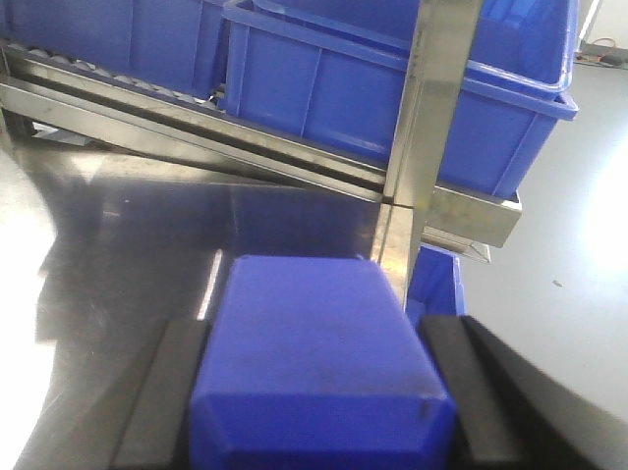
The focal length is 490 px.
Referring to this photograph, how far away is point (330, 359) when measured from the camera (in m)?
0.083

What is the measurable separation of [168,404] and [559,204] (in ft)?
8.395

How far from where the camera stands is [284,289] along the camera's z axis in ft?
0.347

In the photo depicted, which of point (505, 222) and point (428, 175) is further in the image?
point (505, 222)

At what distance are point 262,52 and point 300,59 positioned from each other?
0.052 metres

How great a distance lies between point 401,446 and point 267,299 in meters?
0.041

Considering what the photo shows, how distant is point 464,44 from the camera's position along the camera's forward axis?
52.7 cm

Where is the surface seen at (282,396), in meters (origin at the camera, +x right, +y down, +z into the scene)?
(-0.005, 0.025, 0.075)

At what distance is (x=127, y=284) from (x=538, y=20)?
748mm

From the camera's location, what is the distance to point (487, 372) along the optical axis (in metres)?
0.092

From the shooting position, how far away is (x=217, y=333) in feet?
0.302

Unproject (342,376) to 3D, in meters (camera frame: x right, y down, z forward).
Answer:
(0.005, 0.023, 0.080)

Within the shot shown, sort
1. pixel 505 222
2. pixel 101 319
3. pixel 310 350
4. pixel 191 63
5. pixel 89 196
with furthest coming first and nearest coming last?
pixel 191 63 → pixel 505 222 → pixel 89 196 → pixel 101 319 → pixel 310 350

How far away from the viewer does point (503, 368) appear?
3.45 inches

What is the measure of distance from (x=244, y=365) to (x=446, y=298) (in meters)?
1.196

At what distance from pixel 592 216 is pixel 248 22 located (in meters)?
2.155

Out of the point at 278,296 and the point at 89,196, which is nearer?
the point at 278,296

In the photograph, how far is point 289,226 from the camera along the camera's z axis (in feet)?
1.923

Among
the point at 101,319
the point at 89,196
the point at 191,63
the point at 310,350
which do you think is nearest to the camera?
the point at 310,350

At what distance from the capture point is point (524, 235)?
209.8 centimetres

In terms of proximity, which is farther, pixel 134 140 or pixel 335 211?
pixel 134 140

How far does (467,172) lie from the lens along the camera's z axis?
682 mm

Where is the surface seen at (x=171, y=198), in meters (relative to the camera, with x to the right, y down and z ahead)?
(-0.178, -0.046, 0.608)
